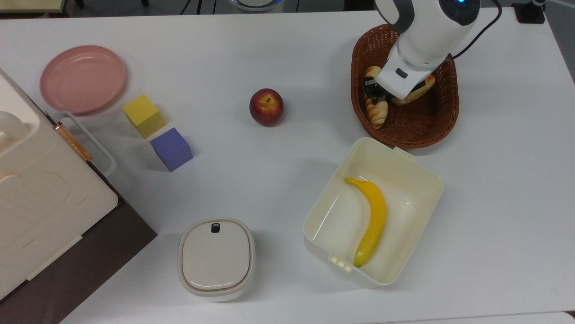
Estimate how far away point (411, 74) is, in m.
0.699
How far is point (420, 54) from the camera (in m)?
0.662
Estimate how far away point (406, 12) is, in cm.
62.6
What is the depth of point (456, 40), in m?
0.611
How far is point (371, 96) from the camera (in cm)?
86.6
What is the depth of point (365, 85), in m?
0.821
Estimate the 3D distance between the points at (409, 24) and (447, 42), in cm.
6.8
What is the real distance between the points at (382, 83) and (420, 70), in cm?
6.8
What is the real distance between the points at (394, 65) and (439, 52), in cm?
8.6
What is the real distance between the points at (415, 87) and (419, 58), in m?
0.186
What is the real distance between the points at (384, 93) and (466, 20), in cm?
27.7
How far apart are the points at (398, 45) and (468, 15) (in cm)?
13.7
